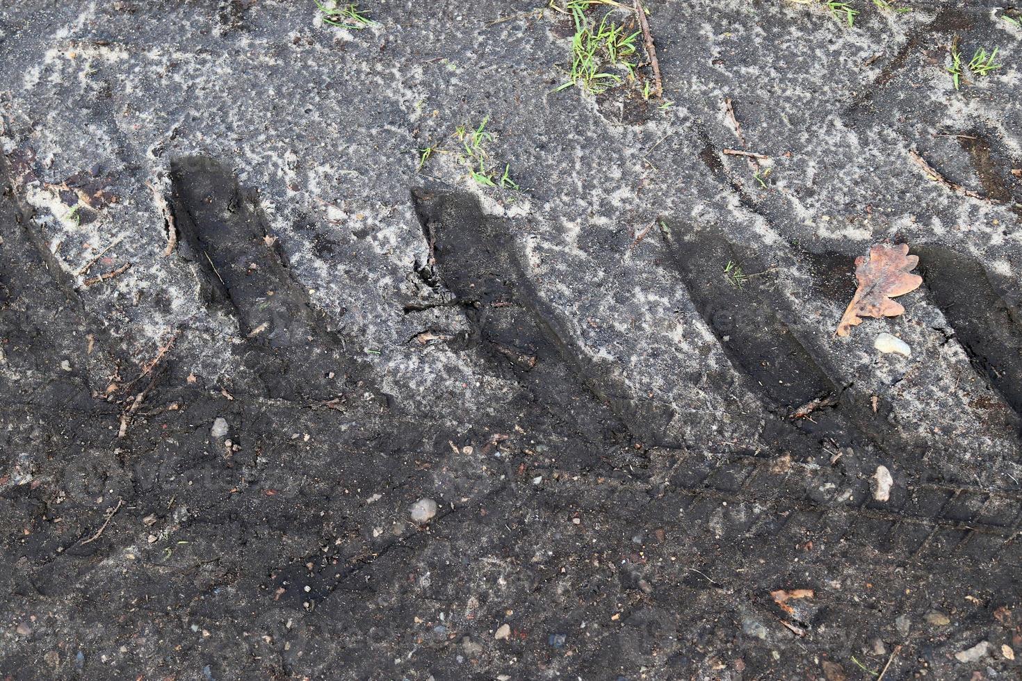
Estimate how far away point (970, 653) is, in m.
2.000
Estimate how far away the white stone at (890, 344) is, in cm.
215.6
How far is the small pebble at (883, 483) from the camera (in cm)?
209.4
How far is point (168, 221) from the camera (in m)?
2.305
